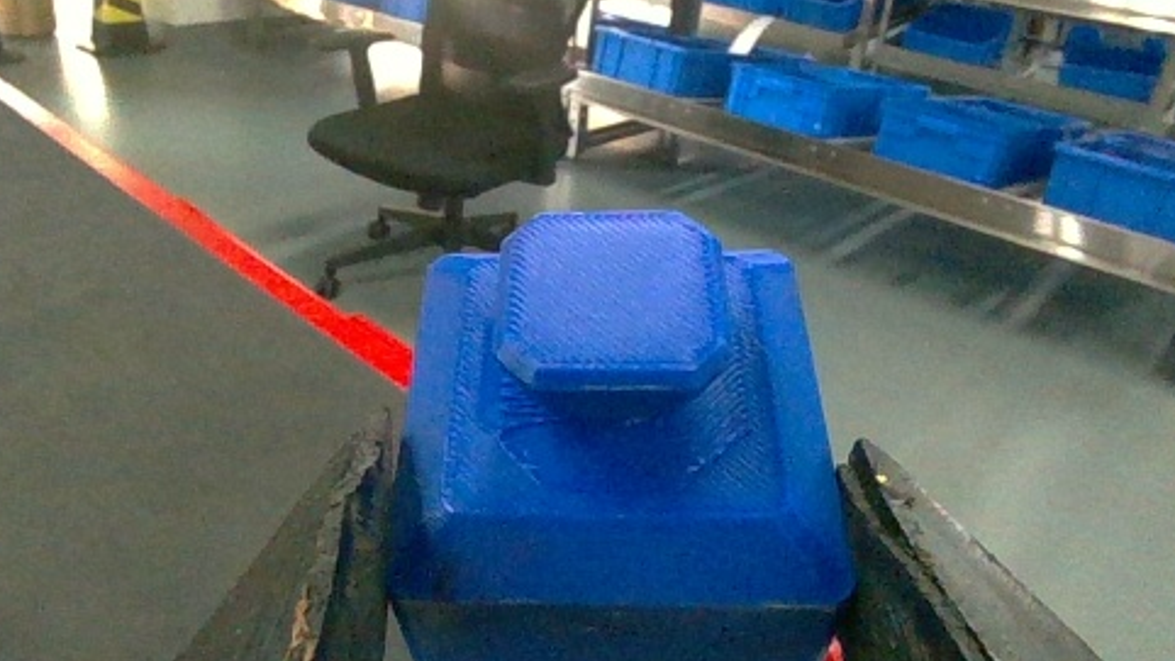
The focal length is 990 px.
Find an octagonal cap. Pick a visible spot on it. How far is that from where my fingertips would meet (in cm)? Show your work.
Where the fingertips would meet: pixel (618, 478), depth ~ 10.0 cm
Octagonal cap: pixel (610, 296), depth ~ 8.7 cm
Forward = object depth - fingertip depth = 8.7 - 10.0 = -1.3 cm
Right of the fingertips ~ -0.2 cm
Down from the fingertips ~ -1.9 cm
Total distance = sqrt(forward**2 + right**2 + down**2) = sqrt((-1.3)**2 + (-0.2)**2 + (-1.9)**2) = 2.3 cm
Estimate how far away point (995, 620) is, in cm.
7.2
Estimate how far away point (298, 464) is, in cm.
54.1
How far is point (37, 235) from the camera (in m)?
0.787
